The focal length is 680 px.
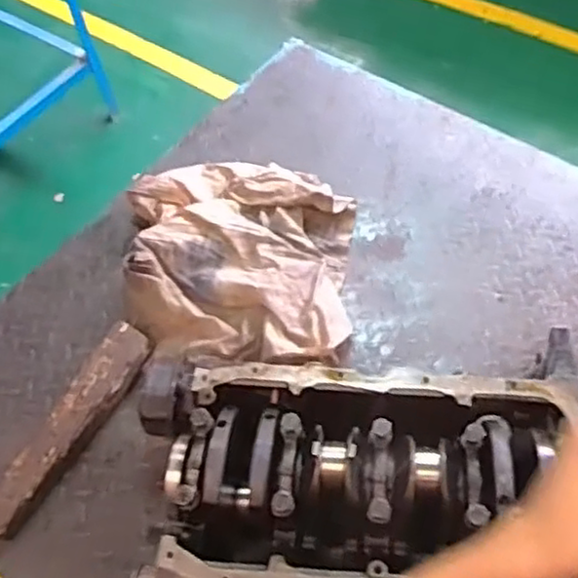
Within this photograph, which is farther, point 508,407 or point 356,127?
point 356,127

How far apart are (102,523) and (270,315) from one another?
1.208ft

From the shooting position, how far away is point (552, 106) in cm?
204.3

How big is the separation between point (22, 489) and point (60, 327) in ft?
0.908

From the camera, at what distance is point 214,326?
102.6cm

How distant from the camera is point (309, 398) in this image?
77.8 cm

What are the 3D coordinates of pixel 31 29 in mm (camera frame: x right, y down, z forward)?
(-842, -851, 2220)

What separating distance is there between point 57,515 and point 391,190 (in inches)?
28.62

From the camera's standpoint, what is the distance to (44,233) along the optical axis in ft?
7.098

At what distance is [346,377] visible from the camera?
0.738 meters

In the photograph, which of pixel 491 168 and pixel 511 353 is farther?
pixel 491 168

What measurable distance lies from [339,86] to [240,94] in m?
0.197

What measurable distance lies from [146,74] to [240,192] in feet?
3.982

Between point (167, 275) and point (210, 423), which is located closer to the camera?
point (210, 423)

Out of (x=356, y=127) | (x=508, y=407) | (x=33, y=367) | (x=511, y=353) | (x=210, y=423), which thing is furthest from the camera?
(x=356, y=127)

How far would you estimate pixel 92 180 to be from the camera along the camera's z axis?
2.198 metres

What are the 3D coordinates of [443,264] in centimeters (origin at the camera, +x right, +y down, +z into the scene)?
(25.7, -4.0, 110.8)

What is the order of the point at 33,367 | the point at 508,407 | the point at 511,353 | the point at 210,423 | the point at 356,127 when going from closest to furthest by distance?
the point at 210,423 → the point at 508,407 → the point at 511,353 → the point at 33,367 → the point at 356,127

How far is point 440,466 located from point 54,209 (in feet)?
5.836

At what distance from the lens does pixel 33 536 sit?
964mm

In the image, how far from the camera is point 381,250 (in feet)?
3.723

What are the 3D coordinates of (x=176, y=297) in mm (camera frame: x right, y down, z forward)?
(-168, 12, 1034)

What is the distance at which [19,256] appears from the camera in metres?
2.151
